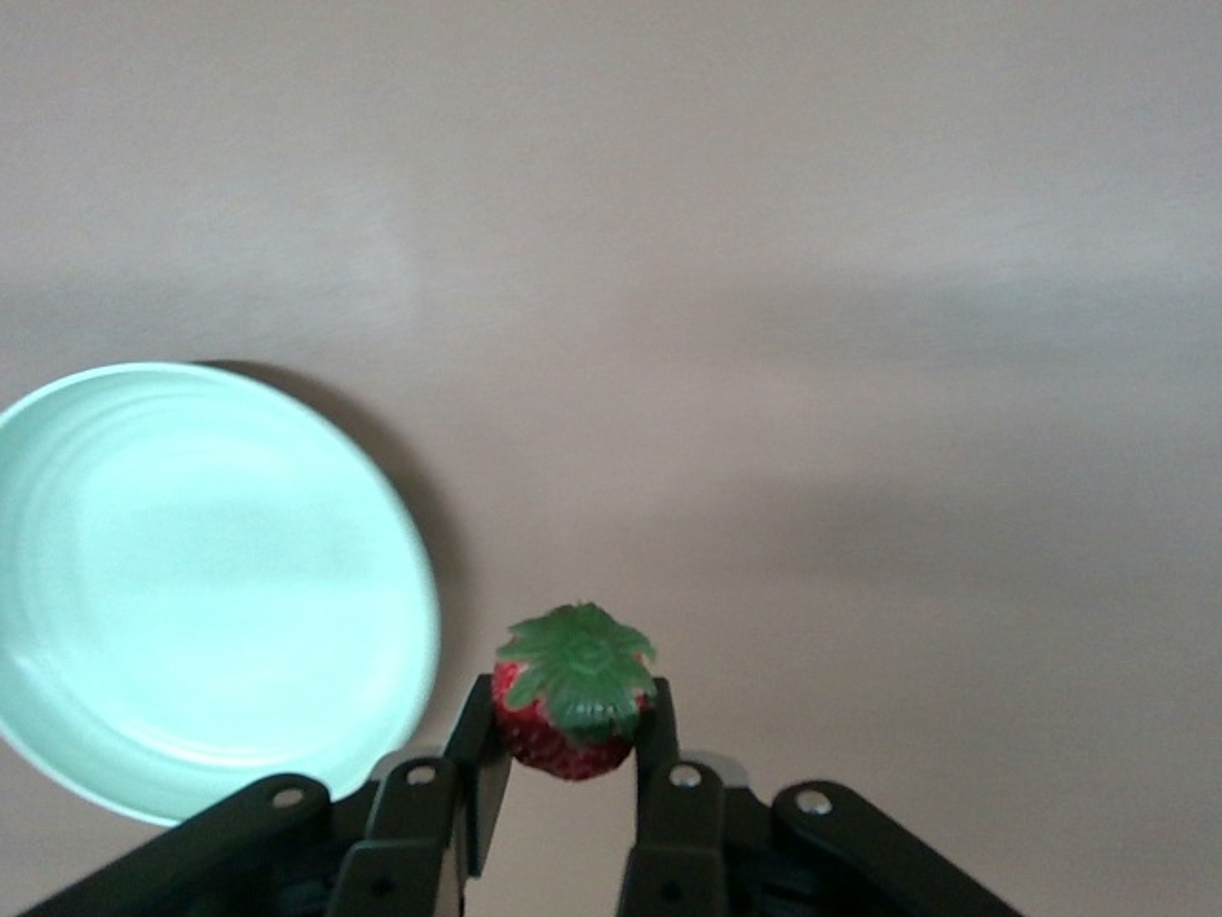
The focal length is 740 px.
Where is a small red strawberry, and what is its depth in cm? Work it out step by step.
Pixel: (569, 677)
Edge pixels: (537, 766), (602, 609)
Apparent size = √((602 − 537)² + (766 − 609)²) = 170 px
Real size ≈ 3.3 cm
Depth = focal length × real size ÷ apparent size = 740 × 3.3 ÷ 170 = 14.4 cm
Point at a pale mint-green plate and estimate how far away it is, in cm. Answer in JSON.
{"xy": [218, 600], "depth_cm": 31.2}
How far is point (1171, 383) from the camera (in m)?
0.286
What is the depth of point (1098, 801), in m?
0.329
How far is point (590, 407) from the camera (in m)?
0.294
